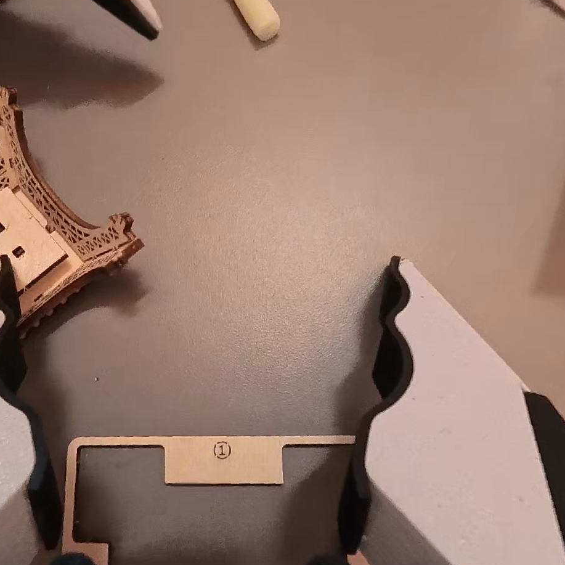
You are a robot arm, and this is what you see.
Question: please estimate depth for the spot at (367, 360)
A: 31.1 centimetres B: 15.0 centimetres
Answer: B

Question: please estimate depth for the spot at (393, 477)
A: 7.3 centimetres B: 24.9 centimetres C: 11.0 centimetres D: 16.6 centimetres
Answer: A

Question: please estimate depth for the spot at (162, 360)
A: 64.5 centimetres B: 30.6 centimetres C: 135.6 centimetres D: 14.6 centimetres
Answer: D

Question: please estimate depth for the spot at (461, 31)
A: 9.4 centimetres B: 2.5 centimetres C: 18.1 centimetres D: 4.9 centimetres
Answer: C

Question: please estimate depth for the spot at (402, 428)
A: 2.4 centimetres B: 8.2 centimetres C: 4.5 centimetres
Answer: B

